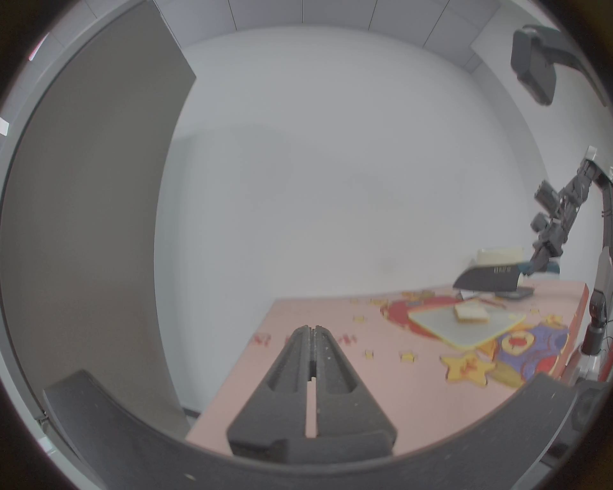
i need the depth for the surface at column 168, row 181 ~51.9 cm
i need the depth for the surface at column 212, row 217 ~53.3 cm
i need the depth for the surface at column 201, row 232 ~52.9 cm
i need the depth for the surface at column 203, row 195 ~53.0 cm
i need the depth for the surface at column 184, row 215 ~52.3 cm
